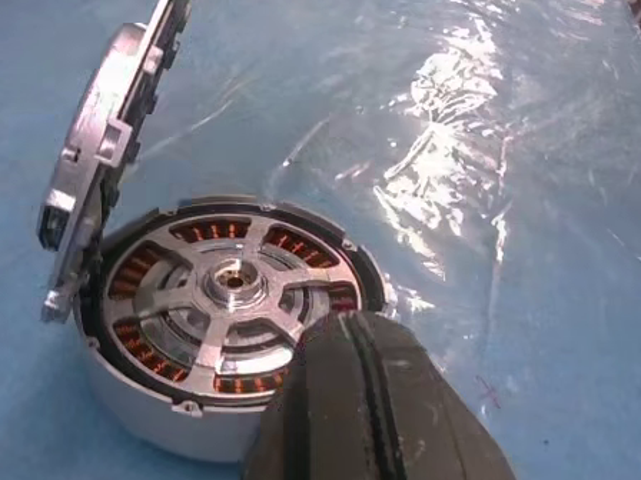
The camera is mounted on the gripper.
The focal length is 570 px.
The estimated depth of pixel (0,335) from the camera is 18.1 centimeters.
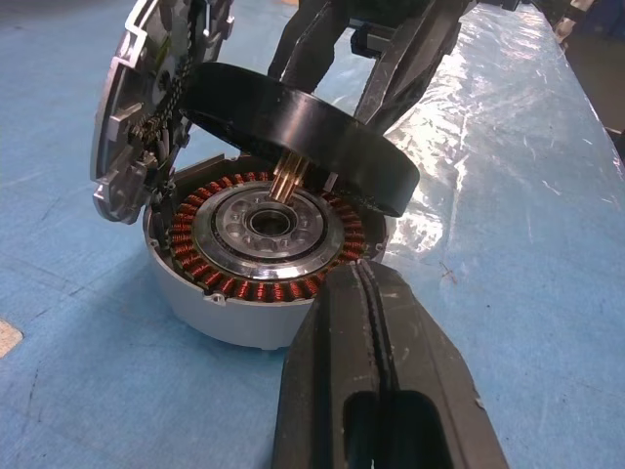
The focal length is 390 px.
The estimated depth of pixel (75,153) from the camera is 22.2 centimeters.
